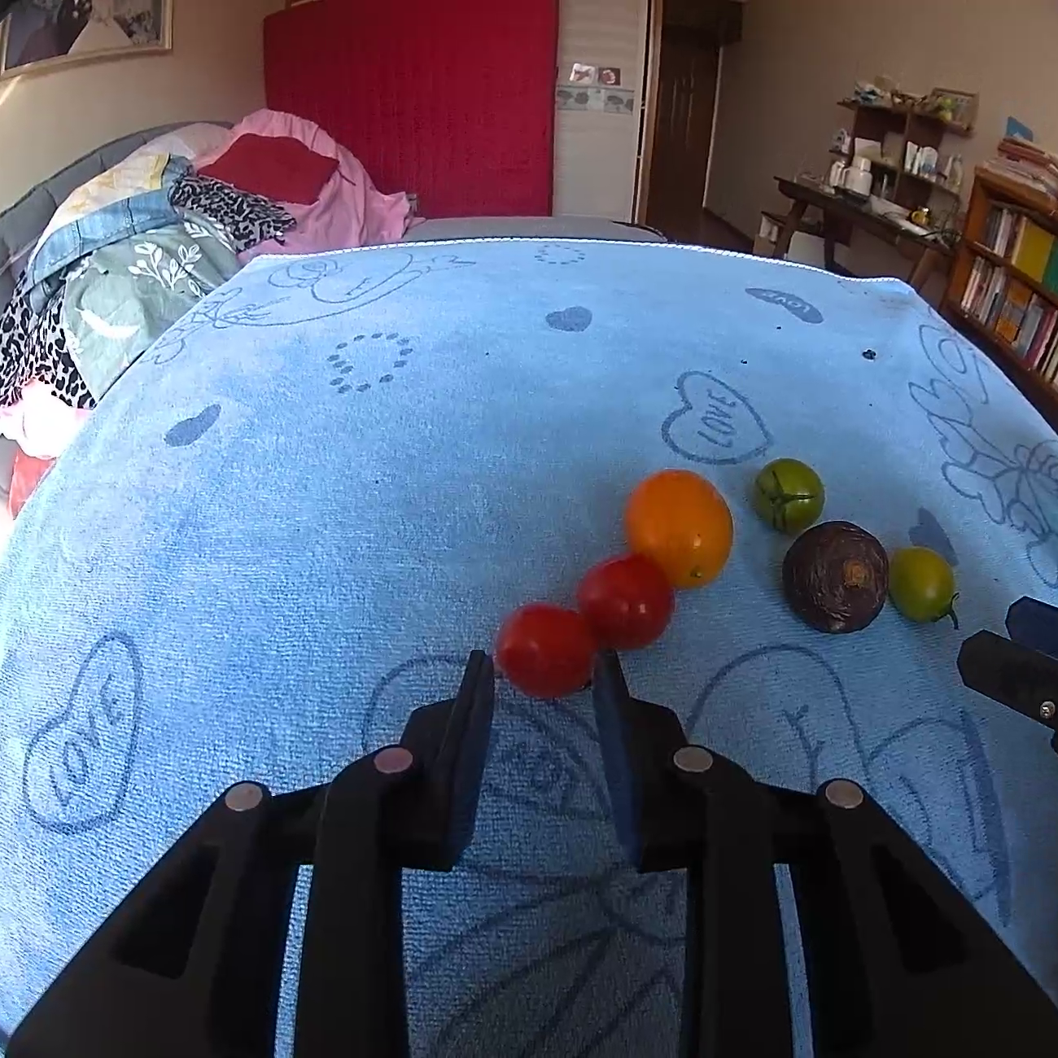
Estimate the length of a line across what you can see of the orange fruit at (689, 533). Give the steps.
True span ≈ 3.9 cm
Endpoints: (635, 488), (726, 563)
Span in pixels = √((726 − 635)² + (563 − 488)²) = 118 px
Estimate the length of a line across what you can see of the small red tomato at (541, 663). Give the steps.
True span ≈ 2.5 cm
Endpoints: (532, 697), (557, 605)
Span in pixels = √((557 − 532)² + (697 − 605)²) = 95 px
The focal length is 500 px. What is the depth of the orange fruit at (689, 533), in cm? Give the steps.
Distance from the camera = focal length × true span / span in pixels = 500 × 3.9 / 118 = 16.5 cm
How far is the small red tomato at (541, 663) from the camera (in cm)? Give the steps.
Distance from the camera = focal length × true span / span in pixels = 500 × 2.5 / 95 = 13.2 cm
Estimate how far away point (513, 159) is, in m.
2.25
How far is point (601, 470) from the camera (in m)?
0.20
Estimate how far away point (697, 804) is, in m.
0.07
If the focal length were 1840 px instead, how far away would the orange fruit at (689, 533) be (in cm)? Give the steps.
Distance from the camera = focal length × true span / span in pixels = 1840 × 3.9 / 118 = 60.8 cm
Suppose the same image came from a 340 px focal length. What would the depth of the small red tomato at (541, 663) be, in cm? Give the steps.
Distance from the camera = focal length × true span / span in pixels = 340 × 2.5 / 95 = 8.9 cm
